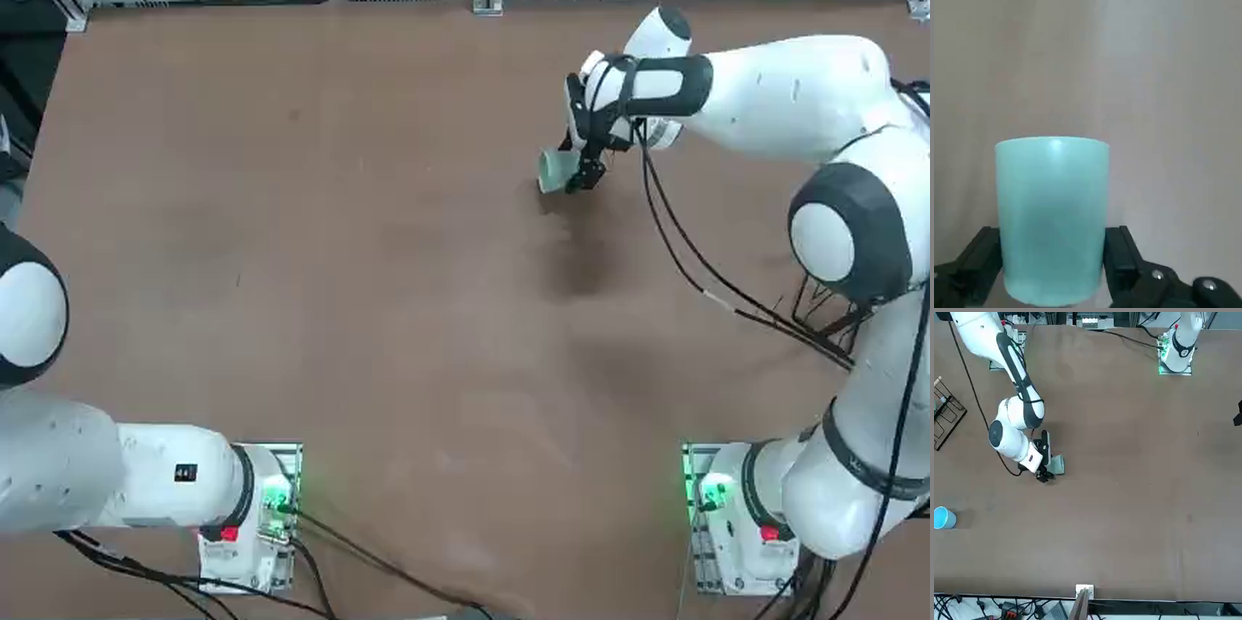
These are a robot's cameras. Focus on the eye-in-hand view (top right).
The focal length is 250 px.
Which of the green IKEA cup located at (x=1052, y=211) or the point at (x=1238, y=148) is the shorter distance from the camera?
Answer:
green IKEA cup located at (x=1052, y=211)
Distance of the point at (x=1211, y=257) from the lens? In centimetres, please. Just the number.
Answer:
21.2
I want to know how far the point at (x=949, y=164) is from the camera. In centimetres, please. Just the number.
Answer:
21.4
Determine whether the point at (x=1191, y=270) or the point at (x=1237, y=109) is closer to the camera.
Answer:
point at (x=1191, y=270)
